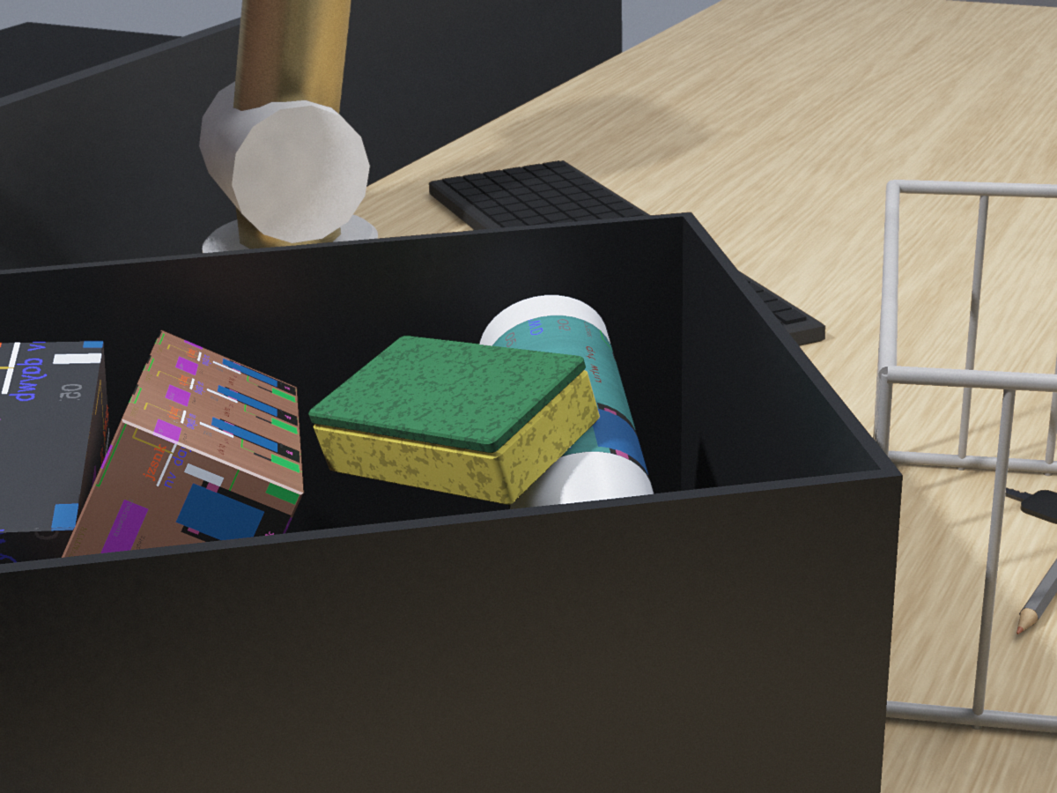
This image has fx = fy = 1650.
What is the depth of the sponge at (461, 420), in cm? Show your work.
Real size ≈ 11.9 cm
Opposite edges: (318, 404), (582, 434)
Apparent size = sqrt((582 - 318)^2 + (434 - 404)^2) = 266 px
Distance from the camera = focal length * real size / apparent size = 1650 * 11.9 / 266 = 73.8 cm
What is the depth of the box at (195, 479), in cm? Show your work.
Real size ≈ 6.9 cm
Opposite edges: (112, 443), (290, 520)
Apparent size = sqrt((290 - 112)^2 + (520 - 443)^2) = 194 px
Distance from the camera = focal length * real size / apparent size = 1650 * 6.9 / 194 = 58.7 cm
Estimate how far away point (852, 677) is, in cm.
61.7
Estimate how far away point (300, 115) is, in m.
1.17
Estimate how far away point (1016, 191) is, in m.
0.88
